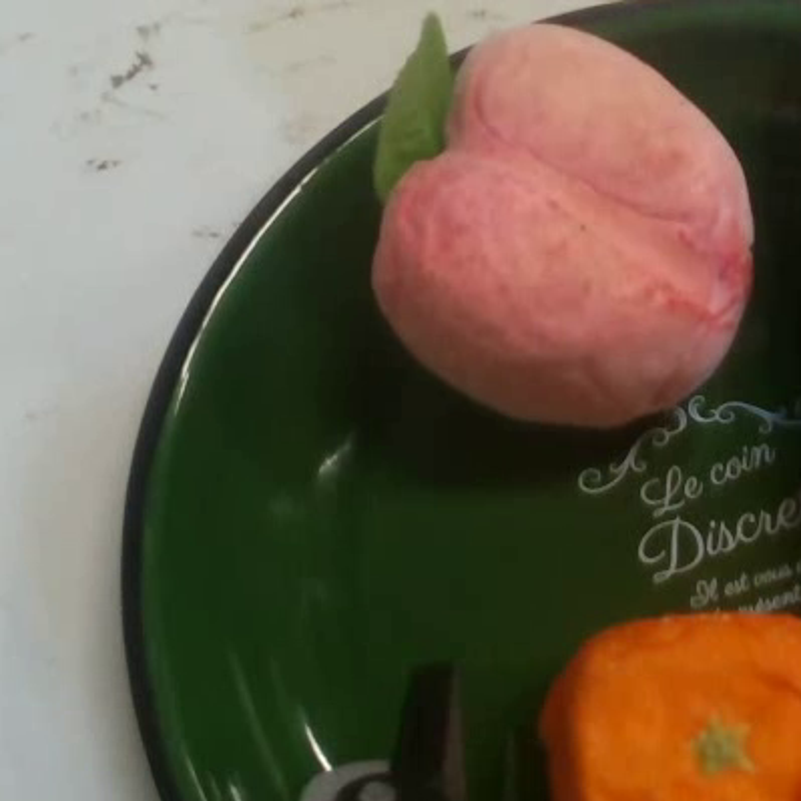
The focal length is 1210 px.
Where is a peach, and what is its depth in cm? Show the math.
Pixel: (563, 261)
Edges: (485, 405), (665, 80)
Apparent span = sqrt((665 - 485)^2 + (405 - 80)^2) = 372 px
Real span ≈ 6.7 cm
Depth = focal length * real span / apparent span = 1210 * 6.7 / 372 = 21.8 cm
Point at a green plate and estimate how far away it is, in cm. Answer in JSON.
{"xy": [340, 526], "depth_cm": 25.0}
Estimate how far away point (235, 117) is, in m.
0.287
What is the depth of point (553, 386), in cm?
21.8
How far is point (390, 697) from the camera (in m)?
0.239
